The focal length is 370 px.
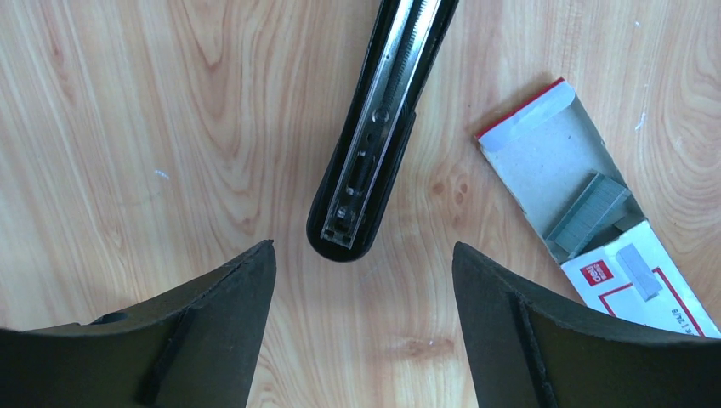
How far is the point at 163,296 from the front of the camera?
0.295ft

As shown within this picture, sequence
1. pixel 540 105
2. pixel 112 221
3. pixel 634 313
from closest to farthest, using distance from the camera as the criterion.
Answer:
1. pixel 540 105
2. pixel 634 313
3. pixel 112 221

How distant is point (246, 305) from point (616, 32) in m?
0.16

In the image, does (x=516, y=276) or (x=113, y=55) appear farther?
(x=113, y=55)

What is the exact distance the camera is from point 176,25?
148 millimetres

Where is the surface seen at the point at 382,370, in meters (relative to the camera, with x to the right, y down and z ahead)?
(0.009, 0.092, 0.208)

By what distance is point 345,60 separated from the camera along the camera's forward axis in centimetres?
14.8

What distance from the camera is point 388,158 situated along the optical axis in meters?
0.14

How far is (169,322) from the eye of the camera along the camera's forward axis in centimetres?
7.1

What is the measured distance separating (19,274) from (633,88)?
0.32m

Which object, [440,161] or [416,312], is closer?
[440,161]

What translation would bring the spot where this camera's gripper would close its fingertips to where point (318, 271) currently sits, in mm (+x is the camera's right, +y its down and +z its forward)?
(-23, 15, 37)

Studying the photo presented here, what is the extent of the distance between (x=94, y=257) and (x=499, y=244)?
0.684 feet

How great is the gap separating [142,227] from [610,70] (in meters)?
0.22

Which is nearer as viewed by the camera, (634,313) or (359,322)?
(634,313)

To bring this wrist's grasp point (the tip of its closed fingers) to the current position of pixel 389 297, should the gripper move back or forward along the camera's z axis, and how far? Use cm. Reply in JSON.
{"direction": "forward", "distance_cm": 4.0}

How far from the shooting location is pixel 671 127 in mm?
148

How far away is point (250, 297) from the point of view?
0.375ft

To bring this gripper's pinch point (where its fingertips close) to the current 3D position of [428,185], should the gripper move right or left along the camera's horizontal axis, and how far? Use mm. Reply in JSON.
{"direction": "right", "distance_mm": 29}

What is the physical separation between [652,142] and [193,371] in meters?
0.18

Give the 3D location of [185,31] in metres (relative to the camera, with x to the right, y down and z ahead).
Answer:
(-0.074, -0.072, 0.148)

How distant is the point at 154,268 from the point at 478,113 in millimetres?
179

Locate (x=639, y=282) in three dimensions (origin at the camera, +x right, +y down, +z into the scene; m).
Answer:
(0.117, 0.032, 0.155)

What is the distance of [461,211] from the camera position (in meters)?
0.17

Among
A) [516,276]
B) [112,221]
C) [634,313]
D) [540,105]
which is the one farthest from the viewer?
[112,221]

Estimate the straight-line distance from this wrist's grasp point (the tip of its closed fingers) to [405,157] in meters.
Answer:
0.04

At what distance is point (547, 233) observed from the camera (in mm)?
167
